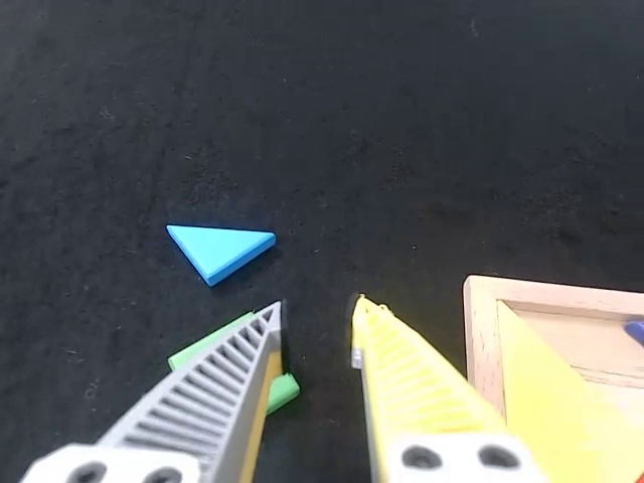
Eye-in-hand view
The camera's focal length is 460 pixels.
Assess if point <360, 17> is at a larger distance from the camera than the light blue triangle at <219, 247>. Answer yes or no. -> Yes
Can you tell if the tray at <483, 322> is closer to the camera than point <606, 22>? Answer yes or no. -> Yes
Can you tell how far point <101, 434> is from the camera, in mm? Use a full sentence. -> Along the camera's viewing axis, point <101, 434> is 140 mm out.
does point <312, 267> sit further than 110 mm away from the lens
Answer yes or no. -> Yes
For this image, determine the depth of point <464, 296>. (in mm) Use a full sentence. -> Measured from the camera, point <464, 296> is 160 mm away.
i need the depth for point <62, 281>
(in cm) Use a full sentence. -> In this image, the depth of point <62, 281> is roughly 16.8 cm.
